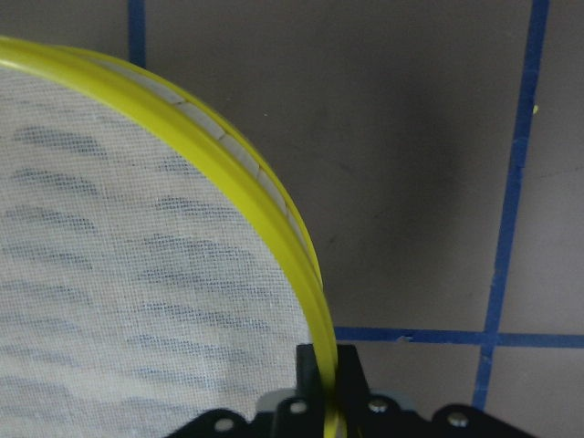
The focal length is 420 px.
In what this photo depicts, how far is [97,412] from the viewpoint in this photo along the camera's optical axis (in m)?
0.17

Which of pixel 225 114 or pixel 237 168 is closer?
pixel 237 168

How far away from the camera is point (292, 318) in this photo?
0.523 feet

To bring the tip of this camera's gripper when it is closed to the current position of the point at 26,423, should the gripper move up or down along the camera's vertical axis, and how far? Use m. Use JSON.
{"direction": "down", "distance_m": 0.028}

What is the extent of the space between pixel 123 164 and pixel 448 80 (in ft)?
0.64

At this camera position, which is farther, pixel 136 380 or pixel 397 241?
pixel 397 241

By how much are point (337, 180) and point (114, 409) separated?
0.562 feet

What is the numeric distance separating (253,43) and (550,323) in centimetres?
26.6

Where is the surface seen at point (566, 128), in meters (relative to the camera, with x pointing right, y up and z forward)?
(0.167, 0.056, 0.259)

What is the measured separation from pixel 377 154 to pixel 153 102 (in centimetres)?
17.5

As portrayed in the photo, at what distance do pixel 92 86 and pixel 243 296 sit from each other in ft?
0.29

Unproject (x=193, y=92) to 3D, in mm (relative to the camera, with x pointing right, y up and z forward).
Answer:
(-60, 76, 256)

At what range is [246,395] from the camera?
17.1 cm

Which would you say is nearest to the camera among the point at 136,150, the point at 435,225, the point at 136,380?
the point at 136,150

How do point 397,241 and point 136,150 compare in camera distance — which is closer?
point 136,150

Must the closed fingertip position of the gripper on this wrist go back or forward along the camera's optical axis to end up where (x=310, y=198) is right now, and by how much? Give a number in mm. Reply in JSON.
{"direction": "forward", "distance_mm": 109}

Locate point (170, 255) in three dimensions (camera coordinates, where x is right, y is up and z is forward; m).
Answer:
(-0.046, -0.014, 0.158)

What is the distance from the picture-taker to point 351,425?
112 millimetres

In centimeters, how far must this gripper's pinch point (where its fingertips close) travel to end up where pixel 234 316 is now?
4.0

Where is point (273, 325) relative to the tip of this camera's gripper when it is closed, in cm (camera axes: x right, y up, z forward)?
(-2.0, 1.7, 0.2)

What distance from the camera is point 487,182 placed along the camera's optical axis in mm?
266

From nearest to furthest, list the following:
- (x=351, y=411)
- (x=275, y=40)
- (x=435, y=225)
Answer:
(x=351, y=411) → (x=275, y=40) → (x=435, y=225)

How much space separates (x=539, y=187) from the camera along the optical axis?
267mm

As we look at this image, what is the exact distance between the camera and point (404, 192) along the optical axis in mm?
268

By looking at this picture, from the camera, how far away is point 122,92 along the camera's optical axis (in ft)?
0.36

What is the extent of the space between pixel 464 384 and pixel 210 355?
0.21 meters

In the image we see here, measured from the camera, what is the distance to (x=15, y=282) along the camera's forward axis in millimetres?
162
